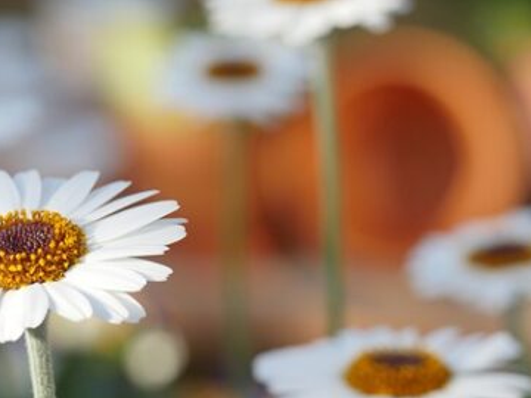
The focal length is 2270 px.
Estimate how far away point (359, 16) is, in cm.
49.0
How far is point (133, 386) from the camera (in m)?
0.742
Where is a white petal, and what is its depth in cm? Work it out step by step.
Location: (130, 220)
Edges: (87, 235), (177, 202)
Size in pixels = sqrt((177 - 87)**2 + (235 - 202)**2) = 96 px
Real size ~ 1.6 cm
Distance = focal length * real size / size in pixels = 2270 * 1.6 / 96 = 37.8 cm
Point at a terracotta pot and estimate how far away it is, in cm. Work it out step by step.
Location: (401, 146)
Edges: (266, 208), (508, 96)
Size in pixels = sqrt((508 - 266)**2 + (208 - 96)**2) = 267 px
Real size ~ 11.1 cm
Distance = focal length * real size / size in pixels = 2270 * 11.1 / 267 = 94.4 cm
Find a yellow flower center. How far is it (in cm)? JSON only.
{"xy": [21, 249], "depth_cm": 37.4}
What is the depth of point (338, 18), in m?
0.495
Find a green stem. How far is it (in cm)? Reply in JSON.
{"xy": [236, 285], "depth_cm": 71.4}
